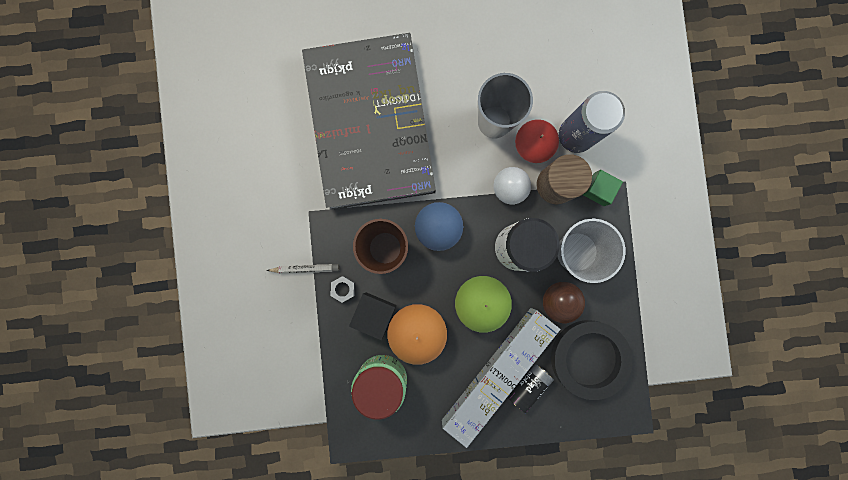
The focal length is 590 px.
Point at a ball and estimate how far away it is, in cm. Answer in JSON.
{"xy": [563, 302], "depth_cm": 78.8}
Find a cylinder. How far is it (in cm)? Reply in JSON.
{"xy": [564, 179], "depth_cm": 76.9}
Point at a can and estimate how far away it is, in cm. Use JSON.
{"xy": [527, 245], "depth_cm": 72.5}
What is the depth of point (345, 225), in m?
0.85
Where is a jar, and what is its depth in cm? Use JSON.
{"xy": [379, 387], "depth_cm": 74.3}
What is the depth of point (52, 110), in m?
1.65
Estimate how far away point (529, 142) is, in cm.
80.2
